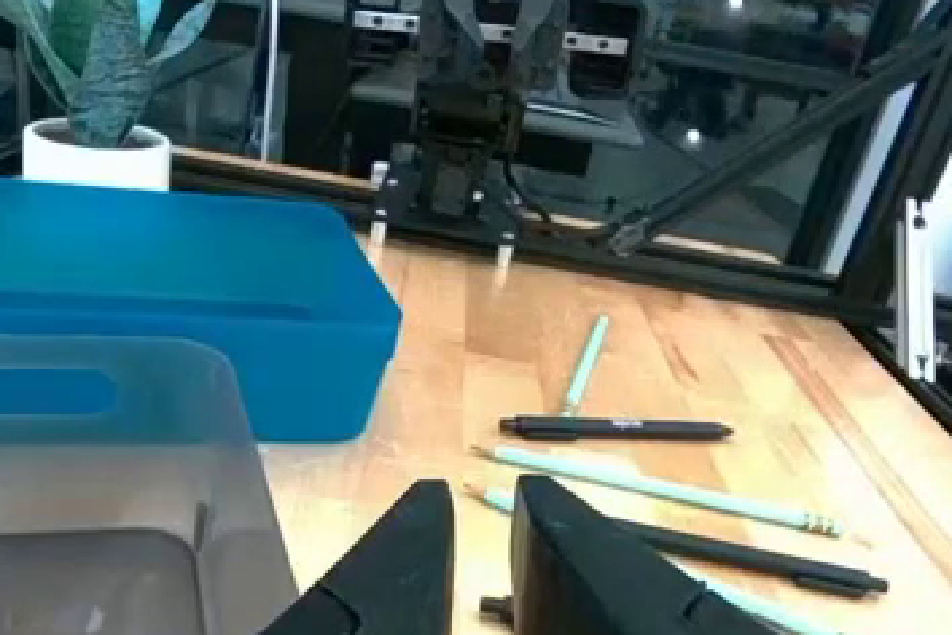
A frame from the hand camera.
**Question:** If a pointer moved straight across the picture from left to right, would it pass the black pen at 539,426 before the light blue pencil at 789,517? Answer in JSON.
**Answer:** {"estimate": "yes"}

**Question:** To help someone find the light blue pencil at 789,517, should I tell them to look right of the black pen at 539,426 in the image? Answer in JSON.
**Answer:** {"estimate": "yes"}

